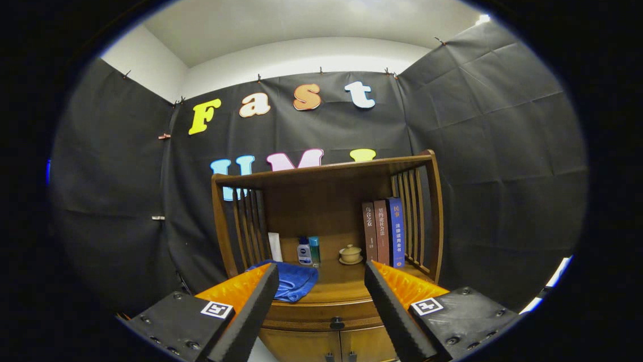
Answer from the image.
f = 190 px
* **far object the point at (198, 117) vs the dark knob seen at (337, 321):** The point at (198, 117)
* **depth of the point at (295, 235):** 72 centimeters
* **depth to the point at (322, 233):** 72 centimeters
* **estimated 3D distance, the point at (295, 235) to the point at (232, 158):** 75 centimeters
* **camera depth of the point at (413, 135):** 112 centimeters
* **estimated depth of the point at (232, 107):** 119 centimeters
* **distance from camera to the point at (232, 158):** 111 centimeters
